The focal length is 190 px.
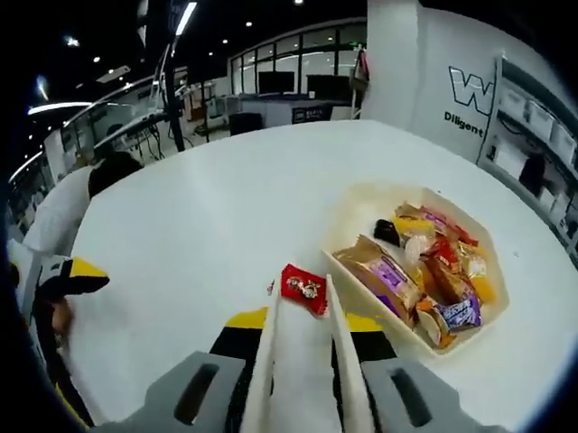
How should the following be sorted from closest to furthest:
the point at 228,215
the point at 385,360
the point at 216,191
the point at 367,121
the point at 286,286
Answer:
the point at 385,360 < the point at 286,286 < the point at 228,215 < the point at 216,191 < the point at 367,121

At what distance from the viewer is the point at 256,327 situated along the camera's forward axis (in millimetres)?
78

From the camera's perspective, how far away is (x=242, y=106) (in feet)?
7.51

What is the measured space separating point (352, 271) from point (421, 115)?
8.385 feet

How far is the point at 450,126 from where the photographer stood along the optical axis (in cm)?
150.4

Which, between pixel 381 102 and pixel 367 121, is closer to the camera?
pixel 367 121

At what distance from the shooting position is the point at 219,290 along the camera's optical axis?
14.1 centimetres

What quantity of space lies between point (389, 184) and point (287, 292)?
17.9cm

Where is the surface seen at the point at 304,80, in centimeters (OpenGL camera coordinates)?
(10.5, 302.4, -312.3)

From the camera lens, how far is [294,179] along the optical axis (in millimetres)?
285

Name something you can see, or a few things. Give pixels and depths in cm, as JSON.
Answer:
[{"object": "small red-wrapped candy", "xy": [302, 288], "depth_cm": 14.0}, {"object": "shallow cream-coloured container", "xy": [361, 212], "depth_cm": 20.7}]

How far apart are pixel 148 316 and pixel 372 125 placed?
91.3 cm

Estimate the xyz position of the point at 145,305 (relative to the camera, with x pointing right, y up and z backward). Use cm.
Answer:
(-13.7, -7.0, -11.8)

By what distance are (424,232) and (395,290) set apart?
7.6 centimetres

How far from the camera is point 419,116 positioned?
166.9 centimetres

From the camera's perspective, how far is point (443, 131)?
5.242ft

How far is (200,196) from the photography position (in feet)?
0.81

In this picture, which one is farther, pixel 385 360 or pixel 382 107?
pixel 382 107
